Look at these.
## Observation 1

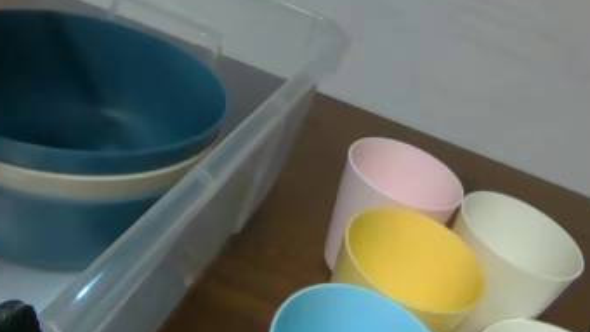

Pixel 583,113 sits 55.9cm from the camera.
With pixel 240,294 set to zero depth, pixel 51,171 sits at -8.8cm.
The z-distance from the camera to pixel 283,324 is 23.0cm.
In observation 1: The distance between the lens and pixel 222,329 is 31.9cm.
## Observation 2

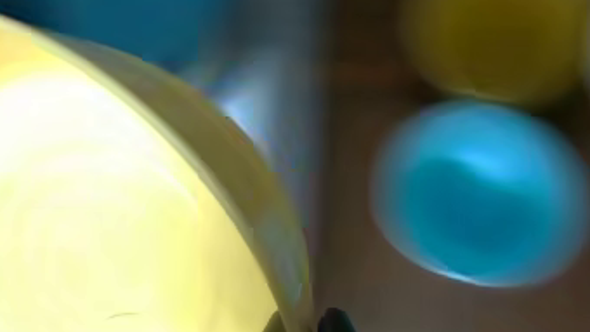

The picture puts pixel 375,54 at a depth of 34.7cm.
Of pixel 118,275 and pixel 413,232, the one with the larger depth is pixel 413,232.
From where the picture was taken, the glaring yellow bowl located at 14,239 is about 13.7cm away.
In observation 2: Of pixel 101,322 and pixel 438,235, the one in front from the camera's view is pixel 101,322.
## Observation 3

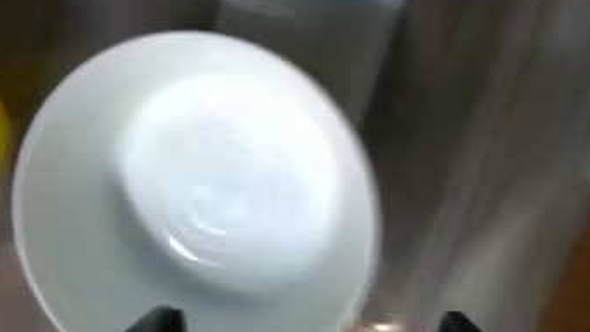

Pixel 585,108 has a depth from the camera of 23.0cm.
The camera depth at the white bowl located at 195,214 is 23.7cm.
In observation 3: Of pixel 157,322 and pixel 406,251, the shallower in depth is pixel 157,322.
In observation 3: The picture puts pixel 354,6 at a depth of 23.3cm.
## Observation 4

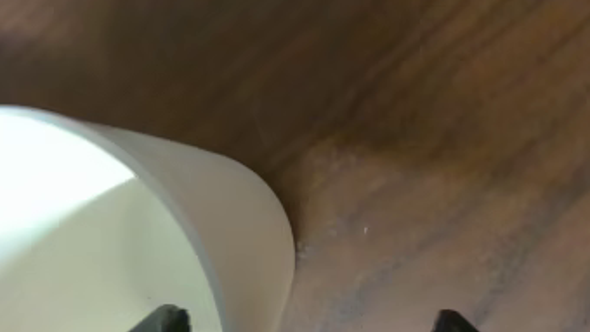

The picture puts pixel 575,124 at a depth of 14.5cm.
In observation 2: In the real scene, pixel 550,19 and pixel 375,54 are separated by 11.8cm, point to point.
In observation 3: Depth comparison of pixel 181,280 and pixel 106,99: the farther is pixel 181,280.
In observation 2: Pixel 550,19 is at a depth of 24.8cm.
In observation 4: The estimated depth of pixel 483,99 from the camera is 15.0cm.
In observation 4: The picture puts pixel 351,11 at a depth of 15.7cm.
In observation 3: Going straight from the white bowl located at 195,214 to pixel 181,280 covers 2.8cm.
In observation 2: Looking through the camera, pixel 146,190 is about 13.1cm away.
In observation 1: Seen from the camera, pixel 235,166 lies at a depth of 21.0cm.
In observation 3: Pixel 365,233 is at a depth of 18.3cm.
